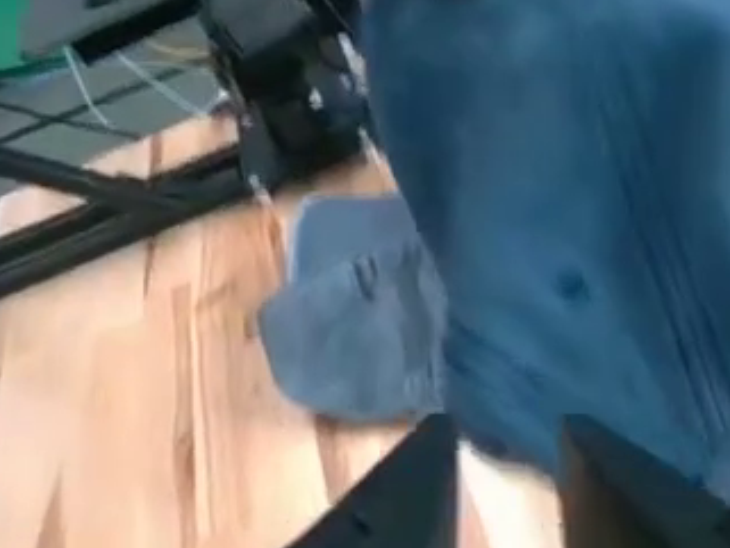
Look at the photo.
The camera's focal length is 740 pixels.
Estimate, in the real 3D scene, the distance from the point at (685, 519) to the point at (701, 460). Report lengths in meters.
0.140 m
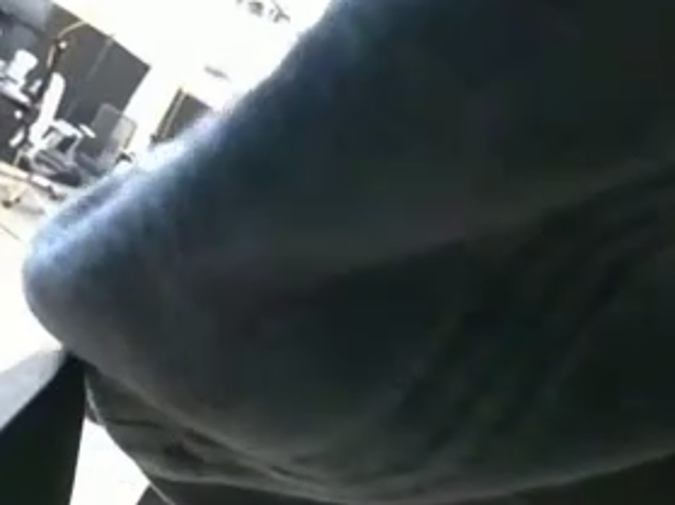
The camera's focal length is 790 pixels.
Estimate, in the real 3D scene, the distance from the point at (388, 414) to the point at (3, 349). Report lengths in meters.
3.930 m
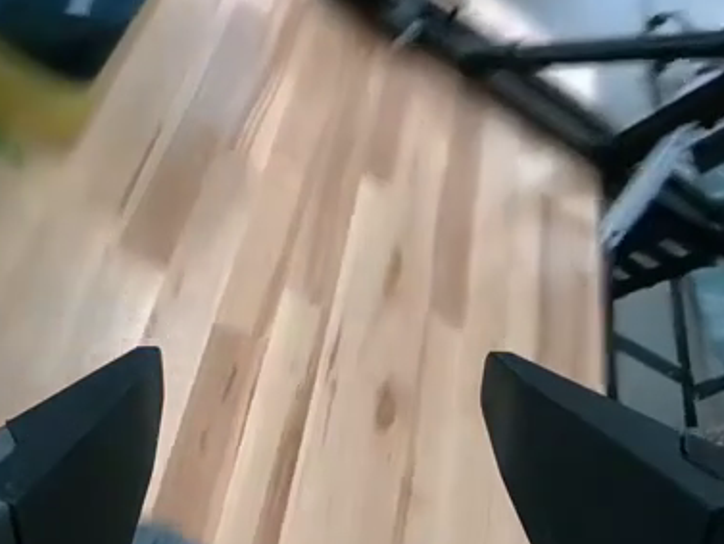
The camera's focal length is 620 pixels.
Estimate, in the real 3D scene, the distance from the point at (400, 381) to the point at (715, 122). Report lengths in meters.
0.485 m
